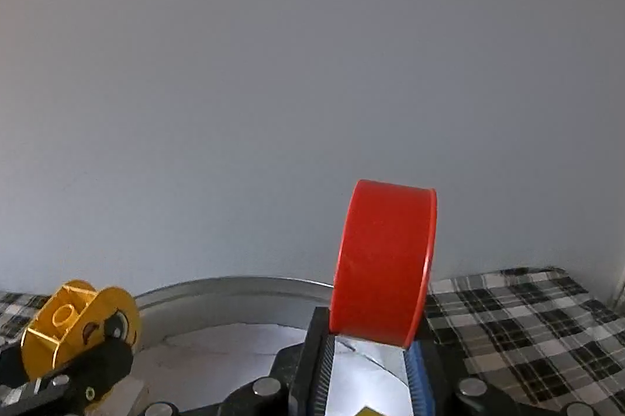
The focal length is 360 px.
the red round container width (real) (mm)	25
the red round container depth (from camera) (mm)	98
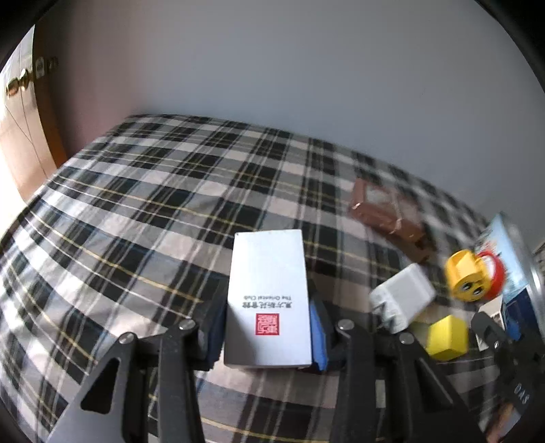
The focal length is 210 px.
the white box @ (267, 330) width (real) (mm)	38
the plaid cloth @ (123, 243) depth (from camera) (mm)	135
